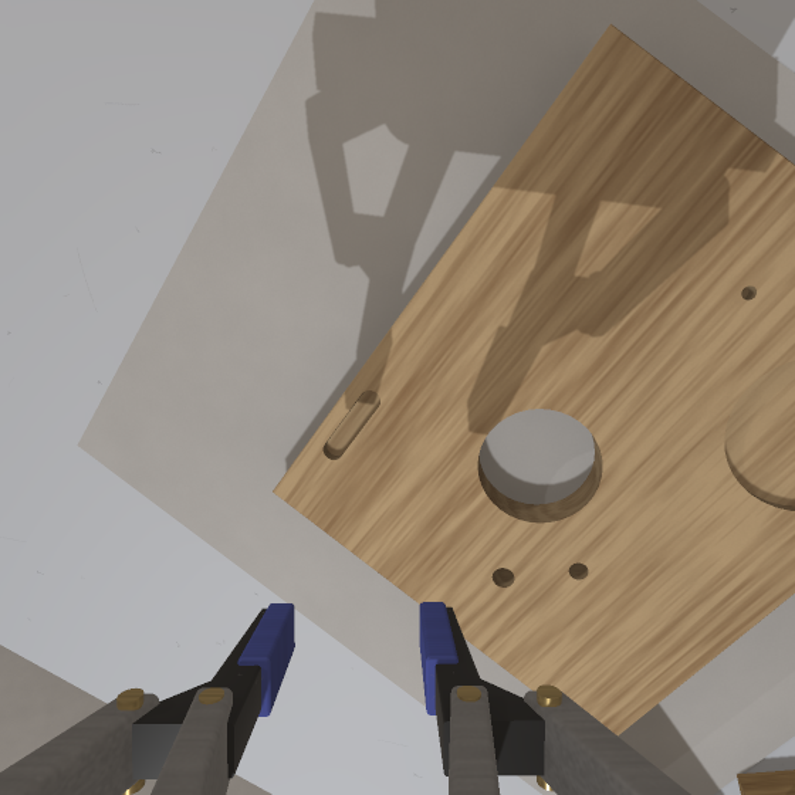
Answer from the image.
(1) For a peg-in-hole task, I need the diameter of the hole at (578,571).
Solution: 7 millimetres
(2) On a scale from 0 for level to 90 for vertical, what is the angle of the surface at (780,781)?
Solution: 90°
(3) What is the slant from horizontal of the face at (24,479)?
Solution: 0°
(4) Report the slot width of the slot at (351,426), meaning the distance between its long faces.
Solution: 8 millimetres
